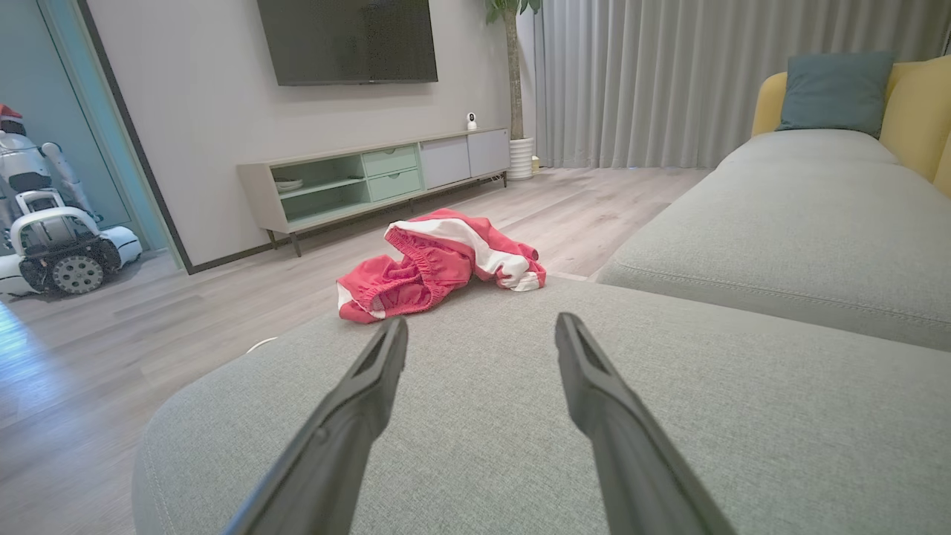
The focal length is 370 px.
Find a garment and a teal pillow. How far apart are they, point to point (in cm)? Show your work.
Garment: pixel (454, 246), depth ≈ 46.0 cm
Teal pillow: pixel (836, 82), depth ≈ 181.3 cm
Difference in the image plane ≈ 220.3 cm
Depth difference = 181.3 - 46.0 = 135.3 cm
Straight-line distance = sqrt(difference in the image plane^2 + depth difference^2) = sqrt(220.3^2 + 135.3^2) = 258.5 cm
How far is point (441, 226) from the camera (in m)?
0.458
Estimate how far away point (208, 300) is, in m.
1.577
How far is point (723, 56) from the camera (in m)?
2.795
